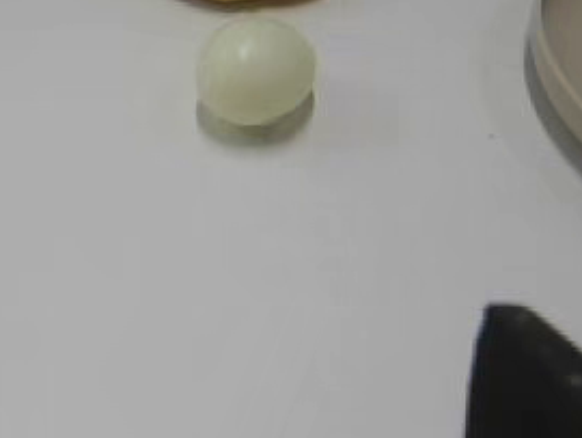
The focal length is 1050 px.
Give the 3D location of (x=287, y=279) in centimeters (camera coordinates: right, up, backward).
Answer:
(-0.1, -2.4, -42.5)

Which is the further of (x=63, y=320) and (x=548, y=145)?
(x=548, y=145)

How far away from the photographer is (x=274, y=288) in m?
0.42

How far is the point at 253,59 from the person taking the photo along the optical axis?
0.44 meters

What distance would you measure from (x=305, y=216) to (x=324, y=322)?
0.05 m

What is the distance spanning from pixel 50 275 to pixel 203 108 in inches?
4.38

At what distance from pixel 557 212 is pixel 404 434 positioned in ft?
0.43

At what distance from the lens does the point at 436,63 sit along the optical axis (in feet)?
1.69

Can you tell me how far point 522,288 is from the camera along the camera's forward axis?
437mm

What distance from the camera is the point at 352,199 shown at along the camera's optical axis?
45.5 centimetres

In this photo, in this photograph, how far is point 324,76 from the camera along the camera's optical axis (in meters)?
0.50

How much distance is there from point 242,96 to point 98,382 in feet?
0.43

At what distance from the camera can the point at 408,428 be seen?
1.286 feet

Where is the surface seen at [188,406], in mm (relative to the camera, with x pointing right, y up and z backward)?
(-37, -67, -386)

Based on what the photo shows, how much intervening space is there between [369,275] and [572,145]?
0.408 ft

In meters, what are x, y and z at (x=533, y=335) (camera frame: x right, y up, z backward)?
(0.025, -0.012, -0.114)

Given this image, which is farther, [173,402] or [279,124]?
[279,124]

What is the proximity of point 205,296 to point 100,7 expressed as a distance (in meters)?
0.18

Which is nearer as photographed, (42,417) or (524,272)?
(42,417)

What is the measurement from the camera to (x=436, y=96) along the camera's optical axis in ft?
1.64

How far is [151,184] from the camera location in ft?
1.47
